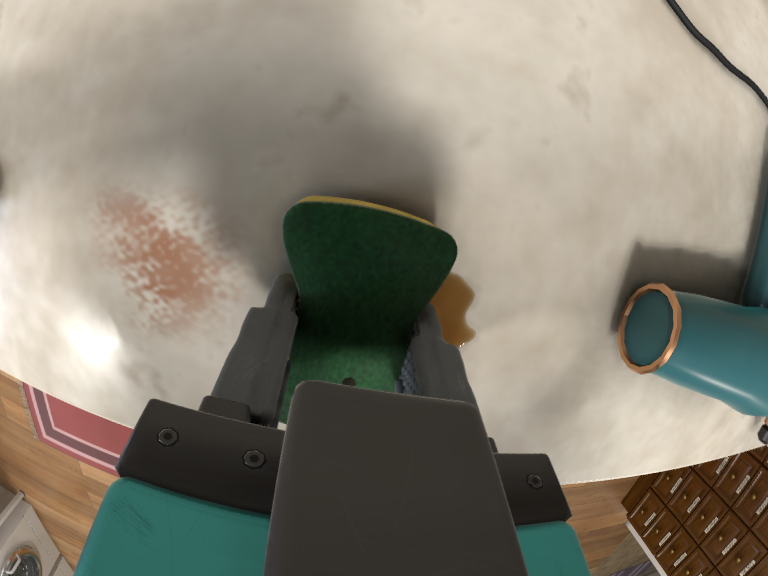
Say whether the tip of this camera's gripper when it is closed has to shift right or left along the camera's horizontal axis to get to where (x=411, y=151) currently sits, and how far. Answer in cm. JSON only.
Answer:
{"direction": "right", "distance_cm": 2.6}

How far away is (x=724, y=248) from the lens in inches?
7.12

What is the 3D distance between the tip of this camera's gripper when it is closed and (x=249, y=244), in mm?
55

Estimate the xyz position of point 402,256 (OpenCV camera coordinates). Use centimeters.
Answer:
(0.7, -1.1, 12.9)

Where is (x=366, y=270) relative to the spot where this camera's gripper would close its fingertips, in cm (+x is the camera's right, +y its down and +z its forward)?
(0.8, -1.8, -2.8)

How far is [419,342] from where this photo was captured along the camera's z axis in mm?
128

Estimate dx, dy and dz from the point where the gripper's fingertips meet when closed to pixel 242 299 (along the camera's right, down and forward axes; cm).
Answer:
(-5.2, -0.6, 0.4)

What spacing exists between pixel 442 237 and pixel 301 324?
0.062m

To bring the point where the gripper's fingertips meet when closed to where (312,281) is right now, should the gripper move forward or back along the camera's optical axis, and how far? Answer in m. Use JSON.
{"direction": "back", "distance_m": 0.028}

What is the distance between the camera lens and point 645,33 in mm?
135

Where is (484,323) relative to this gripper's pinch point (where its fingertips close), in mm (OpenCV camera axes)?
(65, 6, 19)

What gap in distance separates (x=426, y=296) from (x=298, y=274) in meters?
0.048

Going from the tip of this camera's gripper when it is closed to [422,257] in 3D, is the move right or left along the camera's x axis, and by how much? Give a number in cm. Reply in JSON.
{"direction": "right", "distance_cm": 2.8}

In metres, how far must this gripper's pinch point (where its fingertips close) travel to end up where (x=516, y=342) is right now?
0.089

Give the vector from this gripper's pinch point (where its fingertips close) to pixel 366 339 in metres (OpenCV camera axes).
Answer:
(0.008, 0.008, -0.020)

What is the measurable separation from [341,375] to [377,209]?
0.066 meters

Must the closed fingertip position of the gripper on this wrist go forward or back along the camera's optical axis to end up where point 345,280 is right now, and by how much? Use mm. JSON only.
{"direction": "back", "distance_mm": 28}

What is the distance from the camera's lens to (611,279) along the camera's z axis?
0.177 m

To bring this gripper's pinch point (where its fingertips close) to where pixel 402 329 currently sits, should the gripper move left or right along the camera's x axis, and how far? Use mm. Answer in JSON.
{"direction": "right", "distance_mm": 21}

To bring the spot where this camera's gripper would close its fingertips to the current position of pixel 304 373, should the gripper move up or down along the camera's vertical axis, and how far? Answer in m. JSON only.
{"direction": "down", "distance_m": 0.023}
